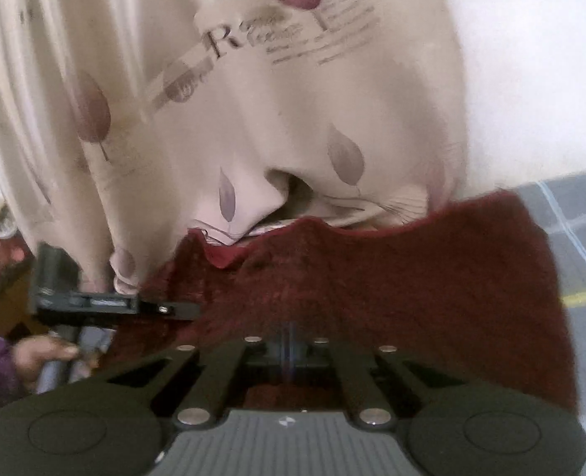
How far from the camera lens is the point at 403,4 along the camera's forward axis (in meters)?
0.260

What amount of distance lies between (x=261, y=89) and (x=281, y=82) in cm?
2.7

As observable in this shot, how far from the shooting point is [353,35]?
31.9 cm

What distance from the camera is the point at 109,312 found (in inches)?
9.05

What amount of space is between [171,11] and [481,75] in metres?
0.461

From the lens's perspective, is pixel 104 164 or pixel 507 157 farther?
pixel 104 164

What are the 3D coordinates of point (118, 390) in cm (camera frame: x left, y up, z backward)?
(4.1, -3.5, -5.7)

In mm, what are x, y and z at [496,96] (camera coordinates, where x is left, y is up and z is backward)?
(-251, 178, -290)

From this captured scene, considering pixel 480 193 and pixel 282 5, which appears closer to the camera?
pixel 282 5

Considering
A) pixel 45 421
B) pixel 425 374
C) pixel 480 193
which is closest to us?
pixel 45 421

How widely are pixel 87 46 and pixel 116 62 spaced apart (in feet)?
0.221

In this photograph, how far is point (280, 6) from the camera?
313 millimetres

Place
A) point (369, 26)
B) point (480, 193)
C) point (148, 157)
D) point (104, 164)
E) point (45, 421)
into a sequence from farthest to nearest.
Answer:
1. point (148, 157)
2. point (104, 164)
3. point (480, 193)
4. point (369, 26)
5. point (45, 421)

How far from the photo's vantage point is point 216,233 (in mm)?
525

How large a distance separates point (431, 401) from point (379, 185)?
0.383 metres

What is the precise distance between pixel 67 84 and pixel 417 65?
0.510 metres

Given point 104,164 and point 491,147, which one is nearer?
point 491,147

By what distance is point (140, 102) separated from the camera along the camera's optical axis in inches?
18.34

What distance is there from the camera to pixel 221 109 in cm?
43.5

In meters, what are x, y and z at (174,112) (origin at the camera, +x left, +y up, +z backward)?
(0.206, 0.222, -0.482)

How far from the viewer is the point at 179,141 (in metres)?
0.509

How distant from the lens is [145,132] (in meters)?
0.489

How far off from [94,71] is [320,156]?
0.409m
